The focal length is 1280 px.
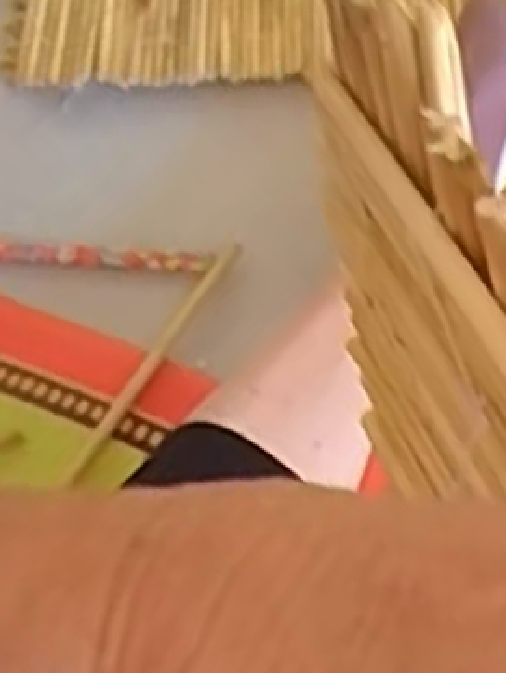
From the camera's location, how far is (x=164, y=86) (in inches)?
34.02

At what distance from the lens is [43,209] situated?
35.67 inches

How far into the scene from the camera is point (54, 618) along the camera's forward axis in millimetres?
151

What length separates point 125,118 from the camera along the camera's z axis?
87.7 centimetres

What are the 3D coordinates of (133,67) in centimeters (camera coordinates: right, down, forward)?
(-8.1, -18.2, 87.0)

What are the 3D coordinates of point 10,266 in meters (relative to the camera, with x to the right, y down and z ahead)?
(-0.149, -0.043, 0.801)

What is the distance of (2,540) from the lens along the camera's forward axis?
15.6 cm

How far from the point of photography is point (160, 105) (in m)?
0.872

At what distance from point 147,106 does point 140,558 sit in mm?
746

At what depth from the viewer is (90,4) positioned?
0.892m

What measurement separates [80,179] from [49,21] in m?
0.110

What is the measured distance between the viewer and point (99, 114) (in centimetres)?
87.6

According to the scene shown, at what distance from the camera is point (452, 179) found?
1.020 feet

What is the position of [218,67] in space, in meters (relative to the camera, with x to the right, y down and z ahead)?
(-0.024, -0.185, 0.882)
